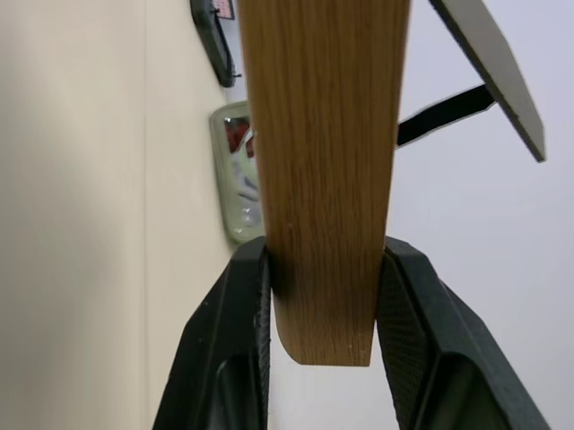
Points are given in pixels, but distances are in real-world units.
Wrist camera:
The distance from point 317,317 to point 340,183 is 4 cm.
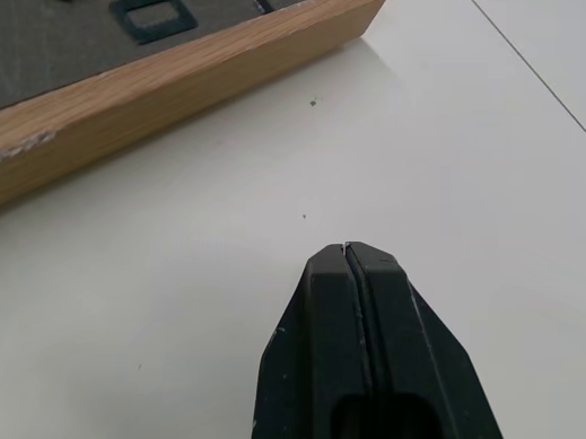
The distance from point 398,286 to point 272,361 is 2 cm.
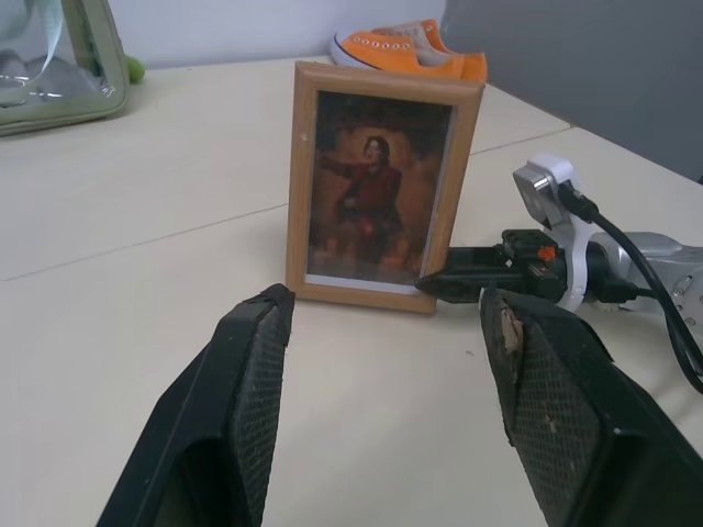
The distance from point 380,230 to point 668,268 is 18 cm.
